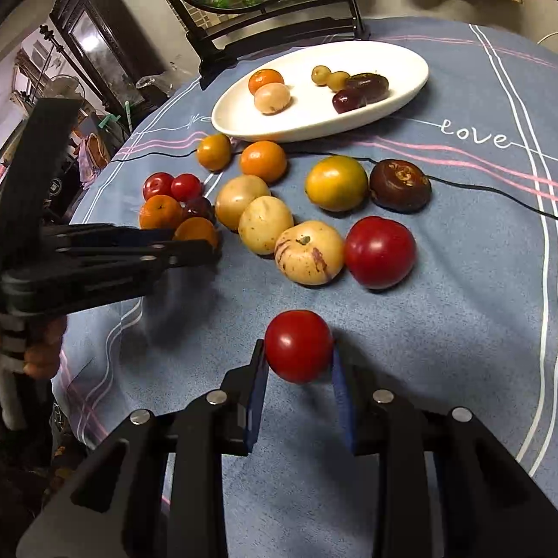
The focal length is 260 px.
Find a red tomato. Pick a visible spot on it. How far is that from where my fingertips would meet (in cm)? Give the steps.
Where the fingertips would meet: pixel (303, 352), depth ≈ 12.9 cm
Red tomato: pixel (298, 340), depth ≈ 10.6 cm
Ahead = object depth − fingertip depth = 10.6 − 12.9 = -2.3 cm
Right of the fingertips ≈ -0.2 cm
Down from the fingertips ≈ -1.2 cm
Total distance = √(ahead² + right² + down²) = √((-2.3)² + (-0.2)² + (-1.2)²) = 2.6 cm
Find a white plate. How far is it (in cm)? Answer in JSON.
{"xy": [312, 101], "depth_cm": 24.6}
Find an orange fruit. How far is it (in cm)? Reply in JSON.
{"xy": [262, 159], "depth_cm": 19.4}
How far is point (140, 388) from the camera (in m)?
0.169
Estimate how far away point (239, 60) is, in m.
0.433
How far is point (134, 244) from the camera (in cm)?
17.0
